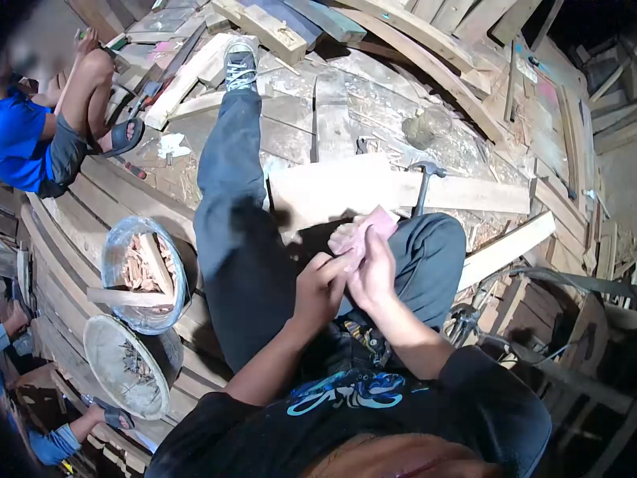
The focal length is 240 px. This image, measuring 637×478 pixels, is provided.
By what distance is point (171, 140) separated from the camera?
2.212 feet

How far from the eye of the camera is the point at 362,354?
428mm

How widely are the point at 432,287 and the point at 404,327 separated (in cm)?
14.4

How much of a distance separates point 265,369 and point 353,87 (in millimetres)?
840

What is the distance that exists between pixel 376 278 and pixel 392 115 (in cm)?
62.7

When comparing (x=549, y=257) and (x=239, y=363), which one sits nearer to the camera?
(x=239, y=363)

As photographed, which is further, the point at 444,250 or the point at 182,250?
the point at 182,250

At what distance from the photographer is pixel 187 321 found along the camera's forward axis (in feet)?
1.881

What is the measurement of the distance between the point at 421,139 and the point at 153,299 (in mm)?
858

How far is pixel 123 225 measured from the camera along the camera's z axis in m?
0.388

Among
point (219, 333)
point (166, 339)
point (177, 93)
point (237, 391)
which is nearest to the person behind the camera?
point (237, 391)

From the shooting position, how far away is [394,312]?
33.7 centimetres

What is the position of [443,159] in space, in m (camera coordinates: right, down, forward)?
(0.423, -0.269, 0.720)

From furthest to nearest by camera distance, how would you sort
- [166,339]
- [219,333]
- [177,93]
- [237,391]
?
[177,93]
[166,339]
[219,333]
[237,391]

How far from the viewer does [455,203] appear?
27.83 inches

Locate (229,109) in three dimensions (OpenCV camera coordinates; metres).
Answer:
(-0.226, -0.320, 0.521)

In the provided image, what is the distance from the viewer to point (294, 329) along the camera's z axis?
0.348 m

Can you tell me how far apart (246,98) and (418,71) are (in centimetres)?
64.4

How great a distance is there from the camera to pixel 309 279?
1.125 feet

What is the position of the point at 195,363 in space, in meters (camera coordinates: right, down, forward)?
(-0.363, 0.363, 0.578)

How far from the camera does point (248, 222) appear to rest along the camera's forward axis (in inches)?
15.19

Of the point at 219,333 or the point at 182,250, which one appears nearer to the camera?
the point at 219,333

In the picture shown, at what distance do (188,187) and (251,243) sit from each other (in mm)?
466
